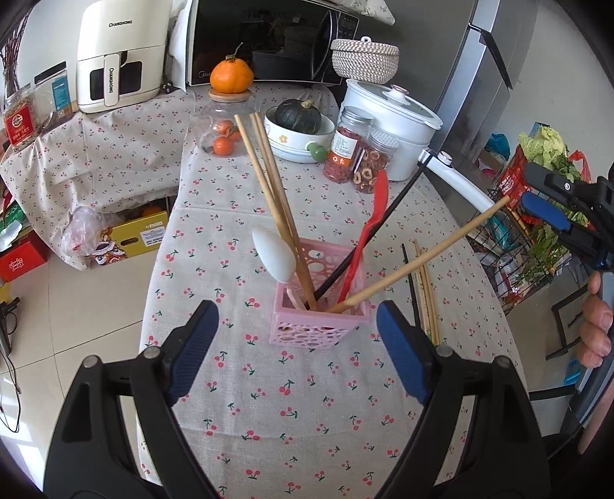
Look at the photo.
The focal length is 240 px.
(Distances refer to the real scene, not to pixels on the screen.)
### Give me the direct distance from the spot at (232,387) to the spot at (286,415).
6.1 cm.

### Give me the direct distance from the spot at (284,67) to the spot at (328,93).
23.3 cm.

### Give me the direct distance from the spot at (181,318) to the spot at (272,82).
60.2 cm.

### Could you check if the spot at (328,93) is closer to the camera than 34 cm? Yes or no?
No.

